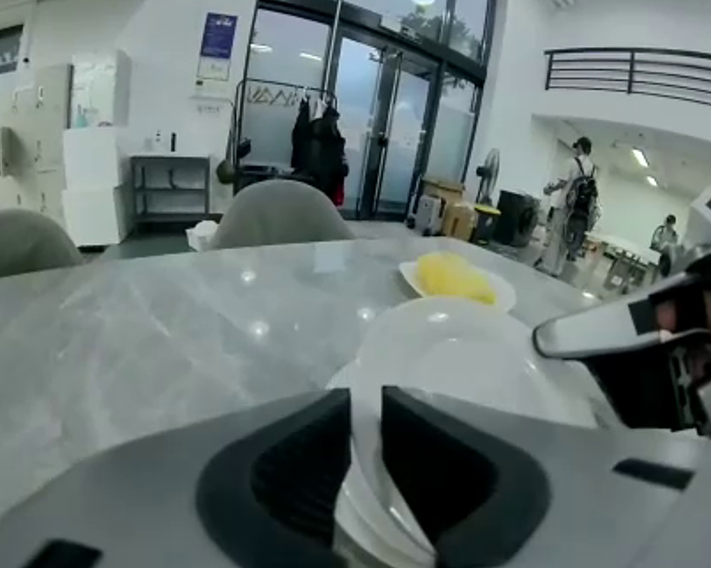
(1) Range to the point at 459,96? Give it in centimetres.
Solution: 345.0cm
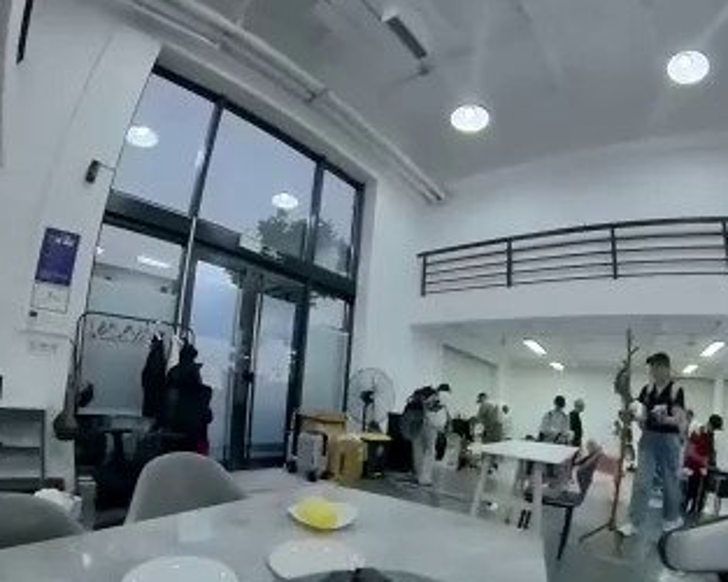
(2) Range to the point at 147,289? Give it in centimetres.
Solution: 321.4cm
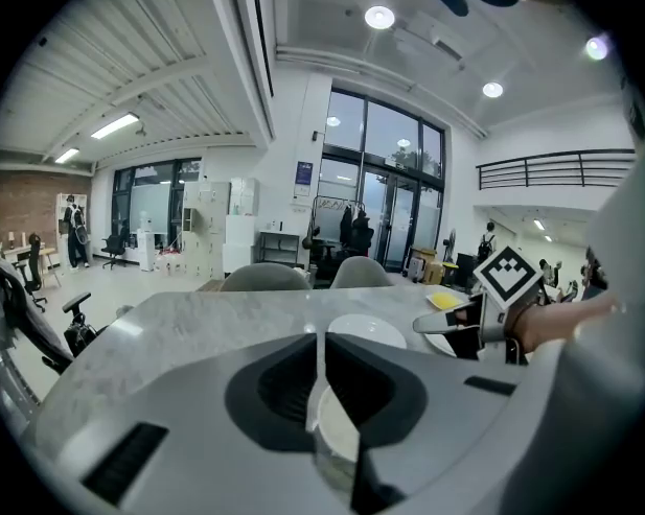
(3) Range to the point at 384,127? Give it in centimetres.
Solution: 318.2cm
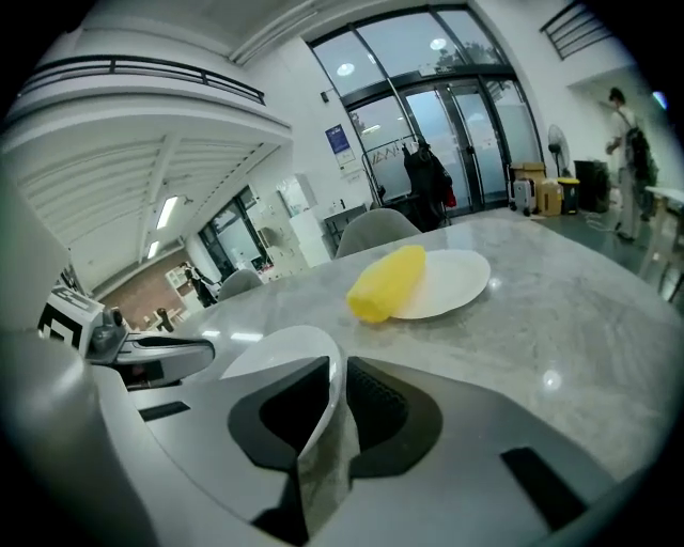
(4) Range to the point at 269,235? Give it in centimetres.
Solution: 304.9cm
